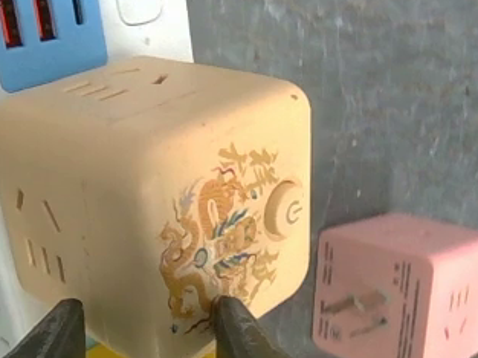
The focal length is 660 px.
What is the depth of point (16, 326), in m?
0.192
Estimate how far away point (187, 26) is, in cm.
19.7
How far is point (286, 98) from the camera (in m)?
0.144
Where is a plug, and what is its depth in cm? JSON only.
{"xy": [150, 153], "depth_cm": 12.5}
